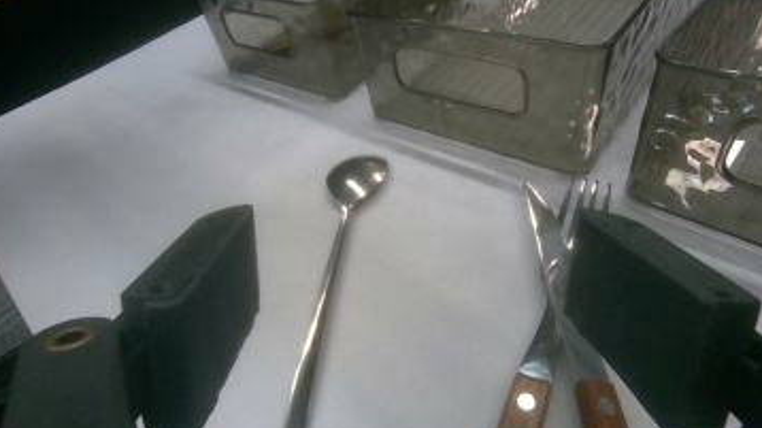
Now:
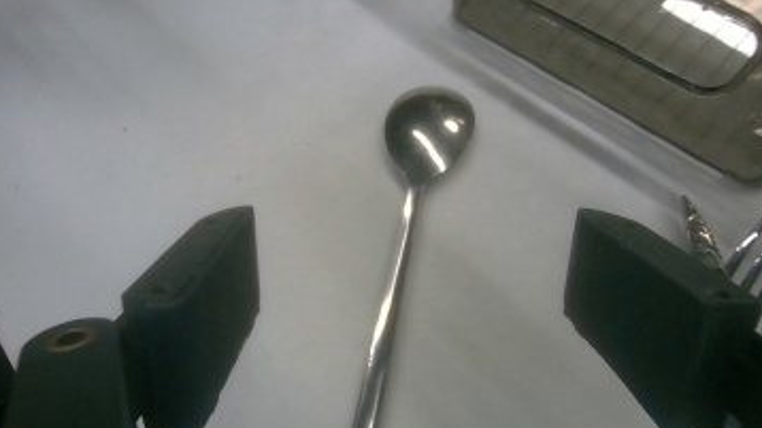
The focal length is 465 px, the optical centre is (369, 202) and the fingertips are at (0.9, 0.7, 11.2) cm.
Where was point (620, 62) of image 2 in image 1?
[471, 114]
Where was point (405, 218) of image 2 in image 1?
[340, 226]
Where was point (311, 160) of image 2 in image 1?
[276, 207]
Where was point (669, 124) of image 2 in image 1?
[513, 146]
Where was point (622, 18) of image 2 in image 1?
[468, 88]
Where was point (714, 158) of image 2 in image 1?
[549, 163]
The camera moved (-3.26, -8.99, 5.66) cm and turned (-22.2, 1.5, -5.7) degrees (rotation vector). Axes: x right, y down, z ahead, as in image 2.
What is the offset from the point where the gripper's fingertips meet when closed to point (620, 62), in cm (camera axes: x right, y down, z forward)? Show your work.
In image 1: (471, 114)
Lens distortion: small
Without the rotation = (471, 114) rotated by (22.2, -1.5, 5.7) degrees = (493, -85)
Shift in y = -85 - 62 = -147 px
Pixels from centre = -85 - 202 = -287 px
Depth = (focal length · move down - pixels from centre · move ahead) / shift = (465 · (-8.99) - (-287) · 5.66) / (-147) = (-4180.35 - (-1624.42)) / (-147) = -2555.93 / (-147) = 17.4 cm
Right of the camera = (x - centre x) · depth / focal length = (620 - 369) · 17.4 / 465 = 9.4 cm
Down from the camera = (y - centre y) · depth / focal length = (62 - 202) · 17.4 / 465 = -5.2 cm
From the fingertips = (right, down, depth) - fingertips = (9.4, -5.2, 17.4) - (0.9, 0.7, 11.2) = (8.5, -5.9, 6.2) cm
Between the fingers? no
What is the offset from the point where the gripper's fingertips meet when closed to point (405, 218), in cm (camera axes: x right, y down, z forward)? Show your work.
In image 1: (340, 226)
Lens distortion: small
Without the rotation = (340, 226) rotated by (22.2, -1.5, 5.7) degrees = (333, 36)
Shift in y = 36 - 218 = -182 px
Pixels from centre = 36 - 202 = -166 px
Depth = (focal length · move down - pixels from centre · move ahead) / shift = (465 · (-8.99) - (-166) · 5.66) / (-182) = (-4180.35 - (-939.56)) / (-182) = -3240.79 / (-182) = 17.8 cm
Right of the camera = (x - centre x) · depth / focal length = (405 - 369) · 17.8 / 465 = 1.4 cm
Down from the camera = (y - centre y) · depth / focal length = (218 - 202) · 17.8 / 465 = 0.6 cm
From the fingertips = (right, down, depth) - fingertips = (1.4, 0.6, 17.8) - (0.9, 0.7, 11.2) = (0.5, -0.1, 6.6) cm
Between the fingers? no
